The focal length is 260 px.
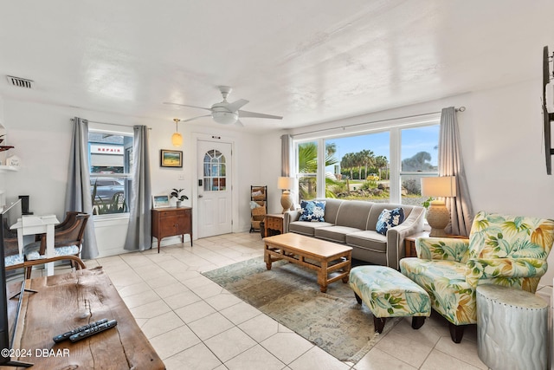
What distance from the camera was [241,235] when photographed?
5793mm

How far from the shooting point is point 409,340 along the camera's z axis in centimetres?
208

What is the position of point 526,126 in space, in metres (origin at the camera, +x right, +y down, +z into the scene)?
(2.83, -0.66, 2.97)

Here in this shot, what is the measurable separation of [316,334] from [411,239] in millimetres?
1811

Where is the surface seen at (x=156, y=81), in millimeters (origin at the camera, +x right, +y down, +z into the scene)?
(-1326, -1141, 2877)

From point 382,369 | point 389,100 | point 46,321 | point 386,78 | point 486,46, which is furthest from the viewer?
point 389,100

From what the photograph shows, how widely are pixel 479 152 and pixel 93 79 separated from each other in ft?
15.1

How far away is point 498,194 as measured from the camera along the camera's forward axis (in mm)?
3193

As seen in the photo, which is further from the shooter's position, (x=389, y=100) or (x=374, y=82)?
(x=389, y=100)

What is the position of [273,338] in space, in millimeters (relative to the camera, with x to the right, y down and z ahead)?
(-31, 1238, 2117)

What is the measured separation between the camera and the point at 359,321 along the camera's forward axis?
236cm

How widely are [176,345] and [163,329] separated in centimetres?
28

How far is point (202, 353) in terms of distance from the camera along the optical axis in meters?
1.94

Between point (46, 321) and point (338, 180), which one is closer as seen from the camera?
point (46, 321)

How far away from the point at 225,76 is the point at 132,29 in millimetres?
1012

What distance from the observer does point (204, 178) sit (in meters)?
5.54

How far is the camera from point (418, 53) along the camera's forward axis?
228 cm

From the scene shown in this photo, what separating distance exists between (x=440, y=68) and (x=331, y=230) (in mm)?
2495

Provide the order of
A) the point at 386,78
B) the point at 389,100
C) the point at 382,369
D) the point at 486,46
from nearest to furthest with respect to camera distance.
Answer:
the point at 382,369 < the point at 486,46 < the point at 386,78 < the point at 389,100

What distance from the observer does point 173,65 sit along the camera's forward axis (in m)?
2.49

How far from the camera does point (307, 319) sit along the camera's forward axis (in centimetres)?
239

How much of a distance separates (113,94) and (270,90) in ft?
6.58

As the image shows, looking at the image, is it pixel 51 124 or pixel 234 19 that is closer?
pixel 234 19
